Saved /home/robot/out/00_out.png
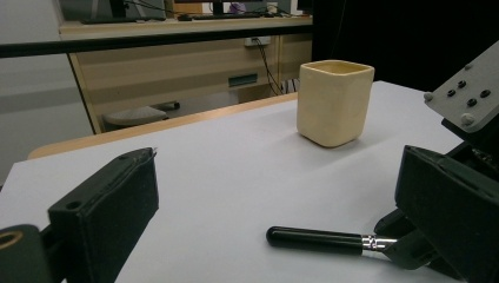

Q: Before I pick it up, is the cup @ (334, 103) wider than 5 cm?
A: yes
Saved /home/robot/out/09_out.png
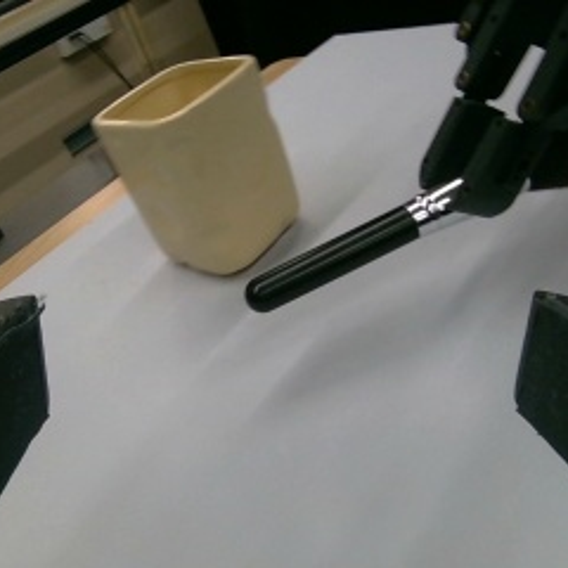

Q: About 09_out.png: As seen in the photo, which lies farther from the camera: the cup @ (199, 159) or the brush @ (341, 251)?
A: the cup
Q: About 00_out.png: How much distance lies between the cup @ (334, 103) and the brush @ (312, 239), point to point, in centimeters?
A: about 19.1 cm
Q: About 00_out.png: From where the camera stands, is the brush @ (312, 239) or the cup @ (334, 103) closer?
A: the brush
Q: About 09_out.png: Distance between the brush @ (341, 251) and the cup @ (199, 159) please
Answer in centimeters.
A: about 9.9 cm
